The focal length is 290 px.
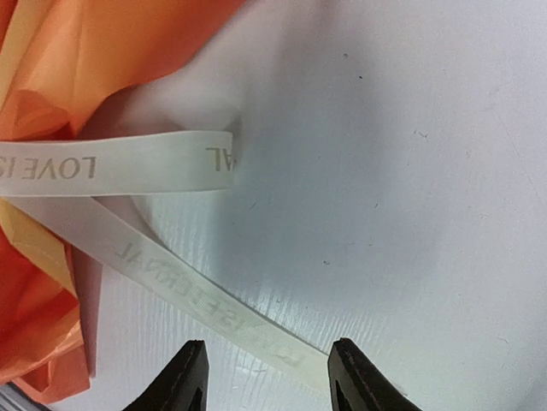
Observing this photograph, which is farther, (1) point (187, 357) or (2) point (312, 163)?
(2) point (312, 163)

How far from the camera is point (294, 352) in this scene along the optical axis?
145mm

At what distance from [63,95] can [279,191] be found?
3.97 inches

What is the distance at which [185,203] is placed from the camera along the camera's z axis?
14.3cm

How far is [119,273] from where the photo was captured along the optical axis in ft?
0.50

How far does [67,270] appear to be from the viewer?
0.348 ft

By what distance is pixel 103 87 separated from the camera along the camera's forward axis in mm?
89

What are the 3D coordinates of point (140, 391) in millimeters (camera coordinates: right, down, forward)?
(-87, 127, 162)

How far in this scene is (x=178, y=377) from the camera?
69mm

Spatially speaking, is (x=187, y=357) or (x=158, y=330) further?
(x=158, y=330)

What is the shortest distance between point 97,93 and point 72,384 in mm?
174

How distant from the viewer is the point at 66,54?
7.2 centimetres

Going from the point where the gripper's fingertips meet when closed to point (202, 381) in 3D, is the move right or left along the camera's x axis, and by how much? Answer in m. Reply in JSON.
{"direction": "left", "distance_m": 0.026}

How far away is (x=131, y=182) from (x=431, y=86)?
0.14 meters

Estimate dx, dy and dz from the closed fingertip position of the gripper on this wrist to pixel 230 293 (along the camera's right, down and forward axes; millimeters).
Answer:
(-21, -7, 52)

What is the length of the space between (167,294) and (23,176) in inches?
3.76

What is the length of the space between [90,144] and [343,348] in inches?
4.78

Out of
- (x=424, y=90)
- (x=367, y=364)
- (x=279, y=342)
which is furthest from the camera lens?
(x=279, y=342)

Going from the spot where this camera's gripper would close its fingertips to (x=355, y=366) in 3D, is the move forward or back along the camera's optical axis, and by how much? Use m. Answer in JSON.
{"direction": "back", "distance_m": 0.020}

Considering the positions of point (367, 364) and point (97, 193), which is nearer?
point (367, 364)

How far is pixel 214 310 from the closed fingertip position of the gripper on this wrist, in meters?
0.06

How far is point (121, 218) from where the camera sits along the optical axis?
147 millimetres

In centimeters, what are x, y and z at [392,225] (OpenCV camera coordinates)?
(6.0, 0.9, 13.3)

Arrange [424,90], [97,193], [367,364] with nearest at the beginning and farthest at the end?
[367,364] → [97,193] → [424,90]

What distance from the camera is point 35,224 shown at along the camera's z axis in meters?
0.10

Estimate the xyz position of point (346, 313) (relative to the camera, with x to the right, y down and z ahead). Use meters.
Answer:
(0.040, 0.055, 0.140)

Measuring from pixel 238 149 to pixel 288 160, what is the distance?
0.02 m
